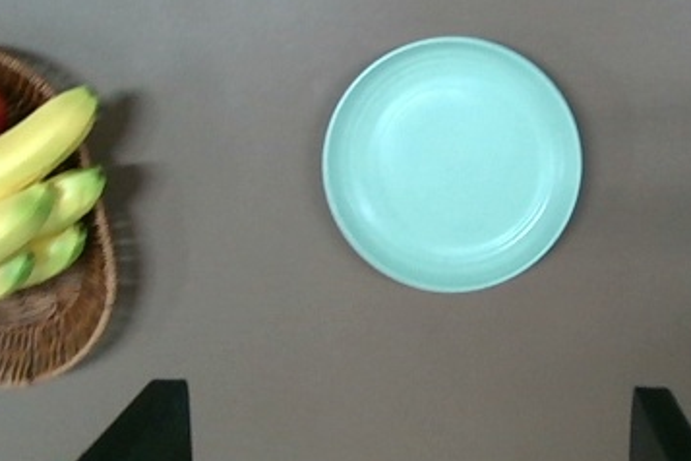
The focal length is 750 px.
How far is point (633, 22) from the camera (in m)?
0.585
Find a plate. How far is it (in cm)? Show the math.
Location: (450, 142)
Endpoints: (324, 164), (581, 164)
Size in pixels = 581 - 324 = 257 px
Physical size ≈ 20.0 cm
Distance from the camera = focal length * physical size / size in pixels = 750 * 20.0 / 257 = 58.4 cm
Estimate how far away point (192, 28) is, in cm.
59.3
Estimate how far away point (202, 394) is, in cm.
64.1
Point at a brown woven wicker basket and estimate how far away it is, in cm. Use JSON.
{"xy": [24, 339], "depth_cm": 62.4}
